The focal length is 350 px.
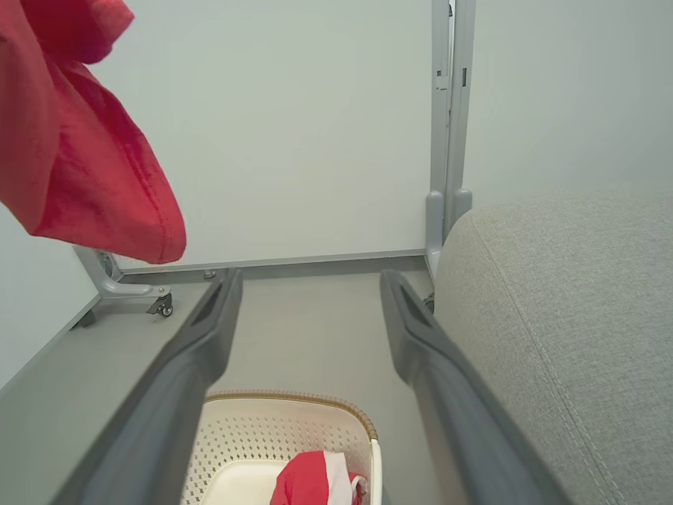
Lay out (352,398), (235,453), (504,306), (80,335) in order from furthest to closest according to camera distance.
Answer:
(80,335), (352,398), (235,453), (504,306)

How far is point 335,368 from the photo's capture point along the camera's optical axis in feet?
2.432

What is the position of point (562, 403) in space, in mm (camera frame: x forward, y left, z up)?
(272, -167, -112)

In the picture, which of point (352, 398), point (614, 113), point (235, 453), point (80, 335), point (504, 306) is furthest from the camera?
point (80, 335)

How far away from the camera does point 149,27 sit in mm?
715

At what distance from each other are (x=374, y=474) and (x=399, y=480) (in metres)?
0.196

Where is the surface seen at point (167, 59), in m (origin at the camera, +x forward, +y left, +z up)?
(0.748, 0.386, 0.445)

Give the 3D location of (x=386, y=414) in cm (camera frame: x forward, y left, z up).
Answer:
(63.8, -9.0, -29.3)

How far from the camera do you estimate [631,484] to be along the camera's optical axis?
215 mm

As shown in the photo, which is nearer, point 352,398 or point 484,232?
point 484,232

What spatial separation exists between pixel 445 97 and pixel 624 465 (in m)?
0.732

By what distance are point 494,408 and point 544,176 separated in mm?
928

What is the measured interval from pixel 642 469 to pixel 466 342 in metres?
0.206

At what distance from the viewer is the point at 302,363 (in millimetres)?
761

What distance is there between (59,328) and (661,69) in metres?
1.458

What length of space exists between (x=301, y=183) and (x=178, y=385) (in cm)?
85.1

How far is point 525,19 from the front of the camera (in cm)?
70.0

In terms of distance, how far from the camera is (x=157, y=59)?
74.9 cm

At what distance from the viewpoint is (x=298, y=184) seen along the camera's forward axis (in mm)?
891

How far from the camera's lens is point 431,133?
0.820 metres

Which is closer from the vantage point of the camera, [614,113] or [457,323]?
[457,323]

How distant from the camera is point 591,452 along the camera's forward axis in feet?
0.784

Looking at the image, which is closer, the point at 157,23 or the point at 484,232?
the point at 484,232
